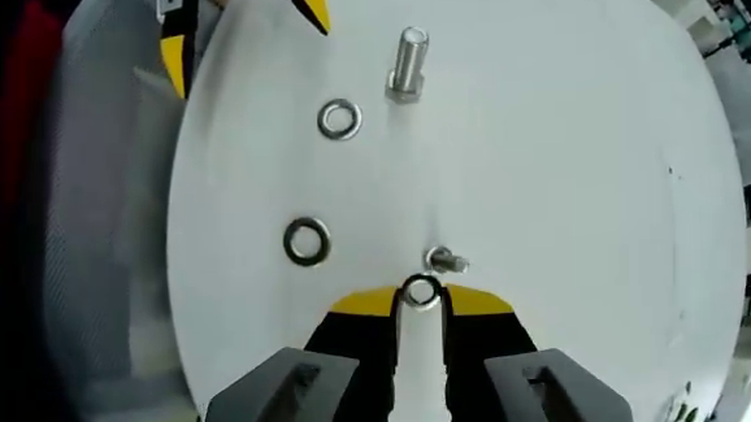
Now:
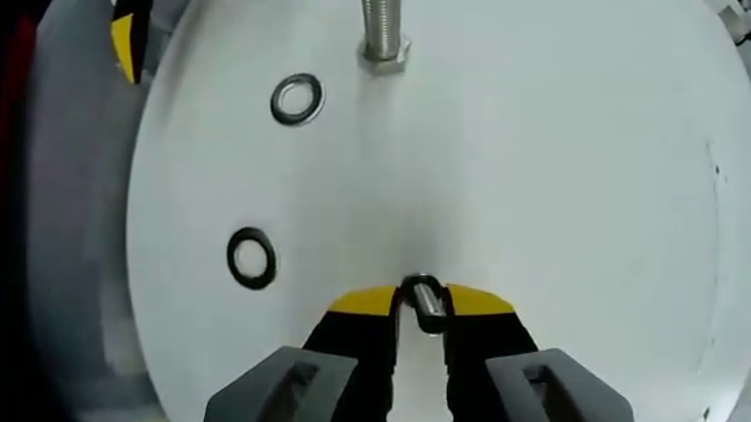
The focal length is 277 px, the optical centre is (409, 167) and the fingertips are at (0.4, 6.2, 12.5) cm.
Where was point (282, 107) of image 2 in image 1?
[327, 125]
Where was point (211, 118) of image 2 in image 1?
[259, 131]
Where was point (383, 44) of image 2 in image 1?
[407, 82]
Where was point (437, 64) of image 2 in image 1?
[446, 92]
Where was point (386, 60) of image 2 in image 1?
[407, 92]
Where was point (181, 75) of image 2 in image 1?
[219, 90]
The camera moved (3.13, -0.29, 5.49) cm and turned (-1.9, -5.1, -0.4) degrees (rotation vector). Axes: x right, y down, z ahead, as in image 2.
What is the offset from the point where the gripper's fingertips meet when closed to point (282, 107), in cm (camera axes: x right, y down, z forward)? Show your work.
Same point in image 1: (327, 125)
Lens distortion: too large to triangulate
Depth by eye ≈ 15.2 cm
Right of the camera ≈ -7.7 cm
Down from the camera ≈ -3.7 cm
From the fingertips = (right, down, depth) - fingertips = (-7.7, -3.7, 15.2) - (0.4, 6.2, 12.5) = (-8.1, -9.9, 2.7) cm
Is that point where the fingertips would close? no
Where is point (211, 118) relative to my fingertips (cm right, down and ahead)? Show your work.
Same point in image 1: (259, 131)
Lens distortion: too large to triangulate
Depth by eye ≈ 14.9 cm
Right of the camera ≈ -13.4 cm
Down from the camera ≈ -3.3 cm
From the fingertips = (right, down, depth) - fingertips = (-13.4, -3.3, 14.9) - (0.4, 6.2, 12.5) = (-13.8, -9.5, 2.4) cm
Is that point where the fingertips would close? no
